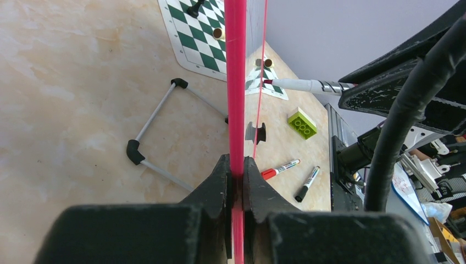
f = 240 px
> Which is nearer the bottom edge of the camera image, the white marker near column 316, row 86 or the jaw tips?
the jaw tips
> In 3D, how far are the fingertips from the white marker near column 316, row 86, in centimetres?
8.5 cm
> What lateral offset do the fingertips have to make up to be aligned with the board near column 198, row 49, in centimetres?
left by 7.2 cm
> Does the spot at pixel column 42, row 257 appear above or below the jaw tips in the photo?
below
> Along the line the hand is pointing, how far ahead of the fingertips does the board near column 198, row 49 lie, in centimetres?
31.2 cm
